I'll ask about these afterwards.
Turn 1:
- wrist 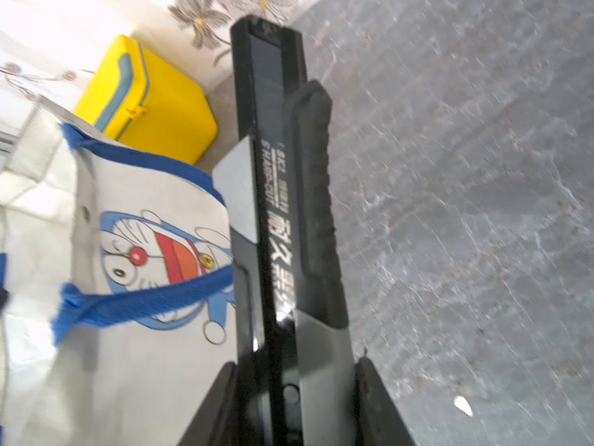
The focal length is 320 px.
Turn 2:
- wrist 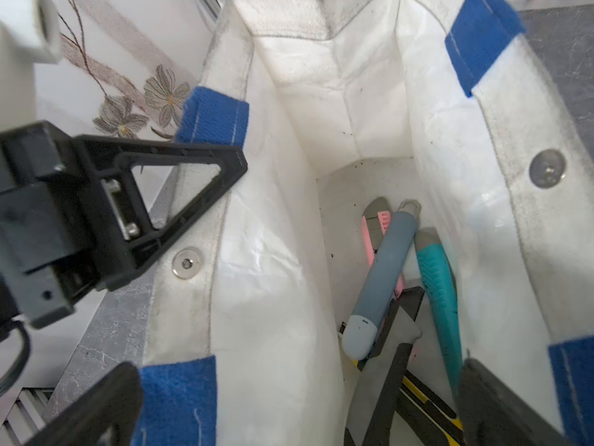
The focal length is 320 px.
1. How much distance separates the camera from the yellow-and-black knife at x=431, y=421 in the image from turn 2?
About 261 mm
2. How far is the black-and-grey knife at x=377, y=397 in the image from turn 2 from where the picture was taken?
About 253 mm
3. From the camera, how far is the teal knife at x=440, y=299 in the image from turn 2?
About 289 mm
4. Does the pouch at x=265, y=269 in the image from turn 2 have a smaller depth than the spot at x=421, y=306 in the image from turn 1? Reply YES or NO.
YES
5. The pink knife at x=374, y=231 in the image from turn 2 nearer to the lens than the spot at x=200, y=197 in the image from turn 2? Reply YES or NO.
NO
